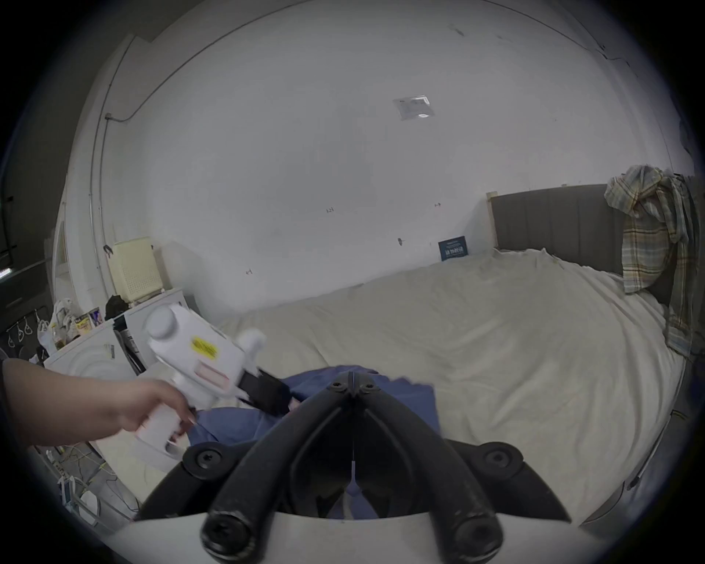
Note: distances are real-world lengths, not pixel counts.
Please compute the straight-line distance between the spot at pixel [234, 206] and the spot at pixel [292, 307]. 77.7 centimeters
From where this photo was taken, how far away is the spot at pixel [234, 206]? 116.9 centimeters
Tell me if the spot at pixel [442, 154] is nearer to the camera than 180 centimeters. yep
